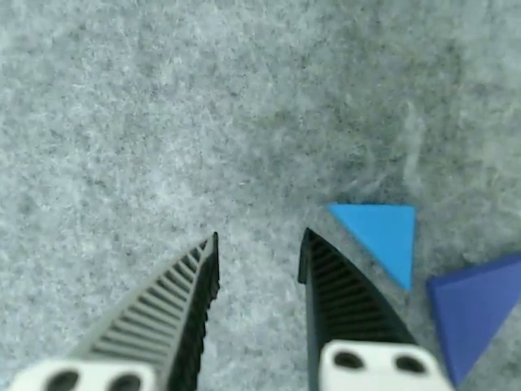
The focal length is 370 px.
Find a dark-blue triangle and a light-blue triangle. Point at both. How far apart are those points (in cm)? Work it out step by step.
Dark-blue triangle: pixel (472, 306), depth ≈ 14.3 cm
Light-blue triangle: pixel (379, 232), depth ≈ 14.0 cm
Offset in the image plane ≈ 4.7 cm
Depth offset = 14.3 − 14.0 = 0.3 cm
Total distance = √(offset in the image plane² + depth offset²) = √(4.7² + 0.3²) = 4.7 cm
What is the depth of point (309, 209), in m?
0.147
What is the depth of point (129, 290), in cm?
15.1
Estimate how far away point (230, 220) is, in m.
0.147
